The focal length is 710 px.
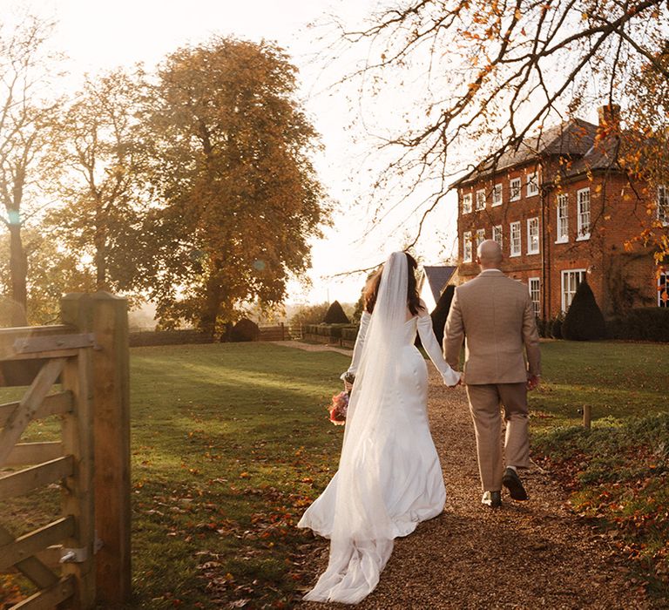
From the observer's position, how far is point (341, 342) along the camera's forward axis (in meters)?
31.6

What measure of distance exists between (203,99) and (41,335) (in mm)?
30749

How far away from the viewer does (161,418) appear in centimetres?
1188

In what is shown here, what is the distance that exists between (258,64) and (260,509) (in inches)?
1102

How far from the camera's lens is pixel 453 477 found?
7250 millimetres

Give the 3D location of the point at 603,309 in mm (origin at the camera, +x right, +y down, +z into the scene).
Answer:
(11625, 207, 30578)

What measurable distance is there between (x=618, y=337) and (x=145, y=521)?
27348mm

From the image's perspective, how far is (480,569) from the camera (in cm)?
447

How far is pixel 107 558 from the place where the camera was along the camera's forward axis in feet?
12.6

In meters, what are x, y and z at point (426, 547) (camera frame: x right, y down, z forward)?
(0.64, 1.69, 4.92)

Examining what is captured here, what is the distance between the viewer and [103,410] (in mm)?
3811

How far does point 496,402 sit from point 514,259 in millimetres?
32309

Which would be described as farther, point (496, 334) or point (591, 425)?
point (591, 425)

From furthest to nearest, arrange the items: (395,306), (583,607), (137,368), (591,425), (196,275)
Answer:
(196,275) > (137,368) > (591,425) > (395,306) > (583,607)

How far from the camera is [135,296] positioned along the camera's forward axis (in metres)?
34.8

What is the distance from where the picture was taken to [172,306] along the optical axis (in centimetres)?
3538

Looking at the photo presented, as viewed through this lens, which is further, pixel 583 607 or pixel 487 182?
pixel 487 182

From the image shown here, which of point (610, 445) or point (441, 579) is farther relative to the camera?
point (610, 445)

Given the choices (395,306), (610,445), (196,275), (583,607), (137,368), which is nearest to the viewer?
(583,607)

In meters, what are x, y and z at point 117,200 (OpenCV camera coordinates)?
(-10.63, -5.09, 34.56)

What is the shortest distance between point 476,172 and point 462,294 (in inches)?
148

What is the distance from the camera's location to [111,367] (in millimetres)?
3814

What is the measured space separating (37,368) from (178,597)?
5.54 ft
